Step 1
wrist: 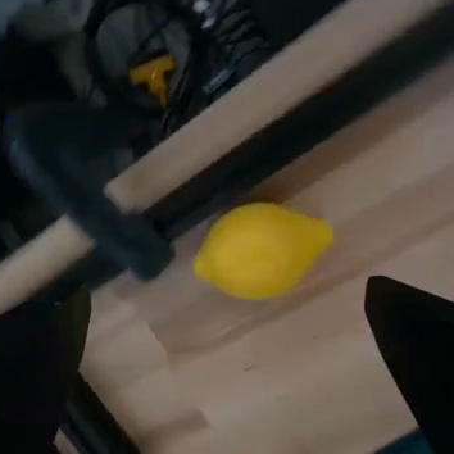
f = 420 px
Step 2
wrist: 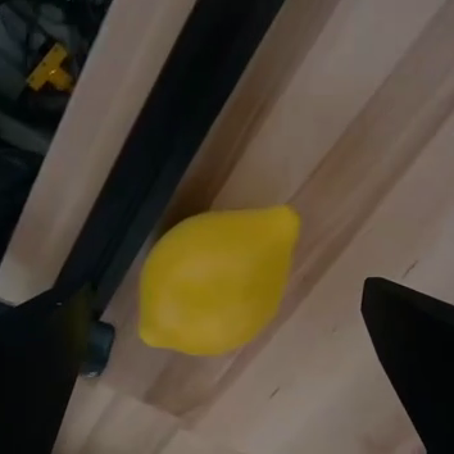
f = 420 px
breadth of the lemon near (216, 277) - 4.5cm
